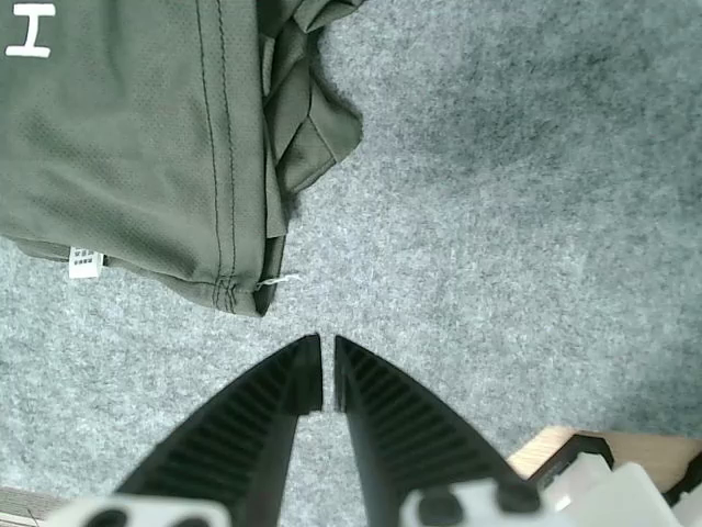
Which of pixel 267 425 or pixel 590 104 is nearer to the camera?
pixel 267 425

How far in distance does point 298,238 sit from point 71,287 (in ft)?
0.38

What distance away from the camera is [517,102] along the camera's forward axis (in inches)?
7.51

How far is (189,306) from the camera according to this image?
0.768ft

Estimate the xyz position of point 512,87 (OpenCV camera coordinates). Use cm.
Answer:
(6.2, -6.7, 18.9)

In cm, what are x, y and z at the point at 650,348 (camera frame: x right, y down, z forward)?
(12.6, 3.5, 20.9)

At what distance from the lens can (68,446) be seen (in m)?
0.26

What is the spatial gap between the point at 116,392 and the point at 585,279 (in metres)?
0.23

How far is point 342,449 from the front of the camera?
243 mm

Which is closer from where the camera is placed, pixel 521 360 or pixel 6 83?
pixel 6 83

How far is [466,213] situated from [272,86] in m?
0.09

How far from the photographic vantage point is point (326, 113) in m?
0.19

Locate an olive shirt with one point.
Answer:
(120, 143)

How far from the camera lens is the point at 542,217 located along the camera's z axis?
201mm

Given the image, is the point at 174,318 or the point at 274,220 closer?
the point at 274,220

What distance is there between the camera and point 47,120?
0.16 meters

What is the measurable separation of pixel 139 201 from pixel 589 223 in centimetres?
17.5

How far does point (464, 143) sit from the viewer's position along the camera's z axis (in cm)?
19.7
